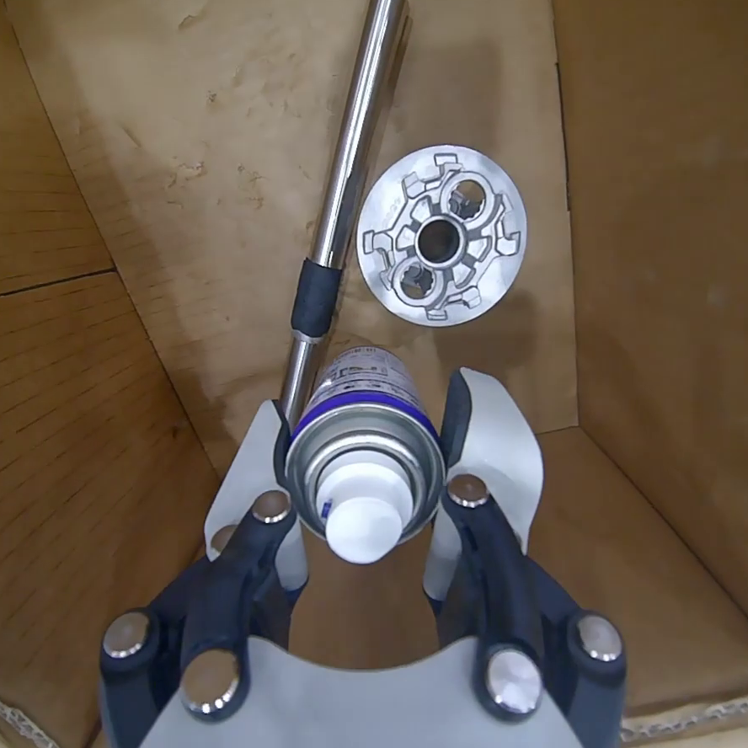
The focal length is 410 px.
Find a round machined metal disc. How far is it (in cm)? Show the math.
Location: (444, 228)
Edges: (424, 324), (459, 146)
Size in pixels = √((459 - 424)² + (324 - 146)²) = 181 px
True size ≈ 6.0 cm
Depth = focal length · true size / size in pixels = 410 · 6.0 / 181 = 13.6 cm
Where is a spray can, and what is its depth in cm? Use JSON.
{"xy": [365, 467], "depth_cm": 9.0}
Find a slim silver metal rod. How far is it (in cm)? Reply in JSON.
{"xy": [387, 13], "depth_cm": 14.8}
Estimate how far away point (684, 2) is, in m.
0.08
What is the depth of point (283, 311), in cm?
20.8
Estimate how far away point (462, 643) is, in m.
0.06
